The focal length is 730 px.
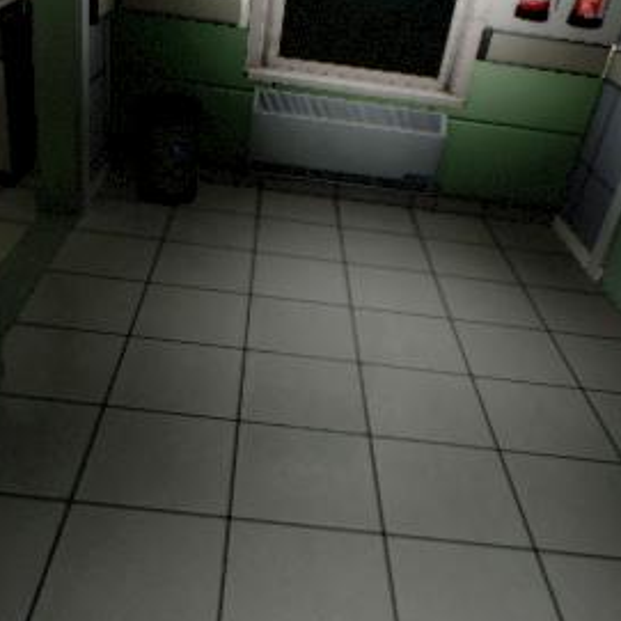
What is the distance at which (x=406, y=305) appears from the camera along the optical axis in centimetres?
375

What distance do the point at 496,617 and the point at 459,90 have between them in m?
3.37

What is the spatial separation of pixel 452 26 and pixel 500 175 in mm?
976

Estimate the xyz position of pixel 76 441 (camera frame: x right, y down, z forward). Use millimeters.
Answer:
(-815, 460, 2481)

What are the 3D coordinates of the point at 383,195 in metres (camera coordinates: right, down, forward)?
(0.47, -0.74, 4.94)

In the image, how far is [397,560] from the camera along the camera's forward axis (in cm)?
225

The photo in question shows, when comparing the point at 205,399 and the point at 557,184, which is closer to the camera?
the point at 205,399

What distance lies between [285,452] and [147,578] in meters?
0.73

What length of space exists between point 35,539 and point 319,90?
11.0 feet

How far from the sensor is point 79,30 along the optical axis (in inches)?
143

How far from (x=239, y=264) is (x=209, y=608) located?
2168 mm

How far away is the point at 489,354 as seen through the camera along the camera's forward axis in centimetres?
345

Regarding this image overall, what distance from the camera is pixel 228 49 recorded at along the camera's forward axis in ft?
14.7

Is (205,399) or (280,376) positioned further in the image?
(280,376)

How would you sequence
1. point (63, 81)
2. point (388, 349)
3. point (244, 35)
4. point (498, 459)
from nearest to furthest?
point (498, 459)
point (388, 349)
point (63, 81)
point (244, 35)

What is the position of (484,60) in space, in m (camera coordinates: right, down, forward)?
(1.02, -1.46, 4.51)

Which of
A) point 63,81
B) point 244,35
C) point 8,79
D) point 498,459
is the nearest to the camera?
point 498,459

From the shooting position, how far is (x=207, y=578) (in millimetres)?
2064

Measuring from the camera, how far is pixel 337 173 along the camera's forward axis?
4733 mm

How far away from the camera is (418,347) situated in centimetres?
341

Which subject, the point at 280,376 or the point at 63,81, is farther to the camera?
the point at 63,81

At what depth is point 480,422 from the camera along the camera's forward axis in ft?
9.70

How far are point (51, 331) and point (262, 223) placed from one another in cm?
167
